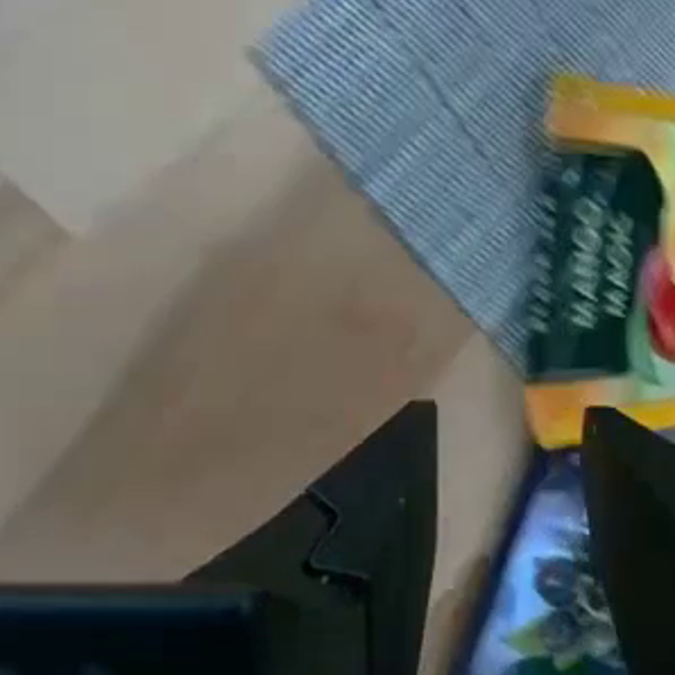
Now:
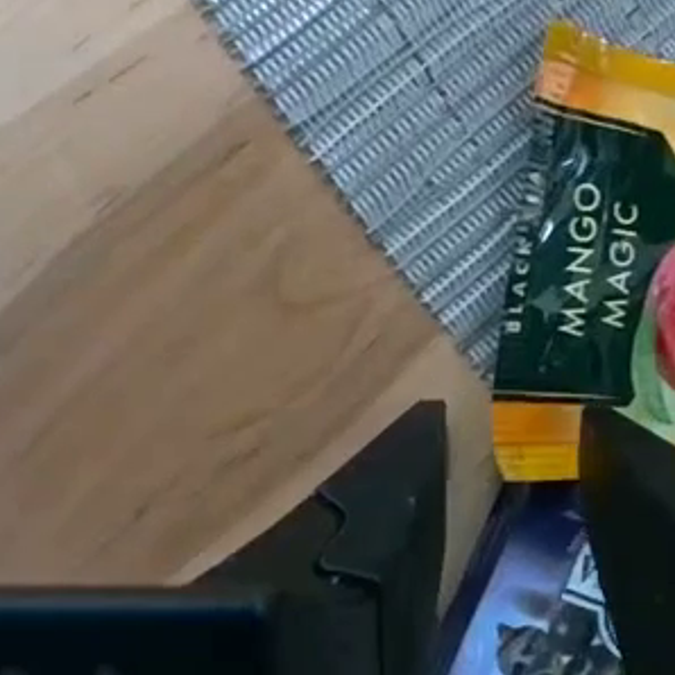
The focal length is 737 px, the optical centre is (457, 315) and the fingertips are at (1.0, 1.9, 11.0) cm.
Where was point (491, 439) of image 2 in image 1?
[524, 411]
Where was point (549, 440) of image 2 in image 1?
[567, 415]
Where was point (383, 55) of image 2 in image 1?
[421, 108]
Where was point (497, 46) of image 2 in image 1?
[510, 90]
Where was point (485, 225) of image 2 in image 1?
[509, 241]
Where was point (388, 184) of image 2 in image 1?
[430, 215]
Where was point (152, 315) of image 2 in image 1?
[254, 338]
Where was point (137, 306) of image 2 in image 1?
[241, 332]
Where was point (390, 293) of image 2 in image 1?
[437, 303]
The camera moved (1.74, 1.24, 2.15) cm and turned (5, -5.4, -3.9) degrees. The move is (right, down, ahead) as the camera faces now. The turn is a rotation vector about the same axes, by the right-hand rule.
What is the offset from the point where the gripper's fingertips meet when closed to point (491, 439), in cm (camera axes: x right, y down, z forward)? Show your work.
Match in image 1: (524, 411)
Lens distortion: small
With the camera's turn undone = (524, 411) rotated by (-5, 5.4, 3.9) degrees = (587, 486)
Parallax in x = 587 − 491 = 96 px
Pixels from centre = 587 − 457 = 130 px
Depth = (focal length × move right − pixels from centre × move ahead) ÷ parallax = (737 × 1.74 − 130 × 2.15) ÷ 96 = (1282.38 − 279.5) ÷ 96 = 1002.88 ÷ 96 = 10.4 cm
Right of the camera = (x − centre x) × depth ÷ focal length = (491 − 457) × 10.4 ÷ 737 = 0.5 cm
Down from the camera = (y − centre y) × depth ÷ focal length = (439 − 315) × 10.4 ÷ 737 = 1.7 cm
From the fingertips = (right, down, depth) − fingertips = (0.5, 1.7, 10.4) − (1.0, 1.9, 11.0) = (-0.5, -0.2, -0.6) cm
Would the fingertips close on that exact spot? yes
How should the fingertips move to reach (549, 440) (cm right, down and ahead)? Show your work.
Match in image 1: (567, 415)
Lens distortion: small
With the camera's turn undone = (567, 415) rotated by (-5, 5.4, 3.9) degrees = (632, 494)
Parallax in x = 632 − 549 = 83 px
Pixels from centre = 632 − 457 = 175 px
Depth = (focal length × move right − pixels from centre × move ahead) ÷ parallax = (737 × 1.74 − 175 × 2.15) ÷ 83 = (1282.38 − 376.25) ÷ 83 = 906.13 ÷ 83 = 10.9 cm
Right of the camera = (x − centre x) × depth ÷ focal length = (549 − 457) × 10.9 ÷ 737 = 1.4 cm
Down from the camera = (y − centre y) × depth ÷ focal length = (440 − 315) × 10.9 ÷ 737 = 1.8 cm
From the fingertips = (right, down, depth) − fingertips = (1.4, 1.8, 10.9) − (1.0, 1.9, 11.0) = (0.4, -0.1, -0.1) cm
Would the fingertips close on that exact spot? yes
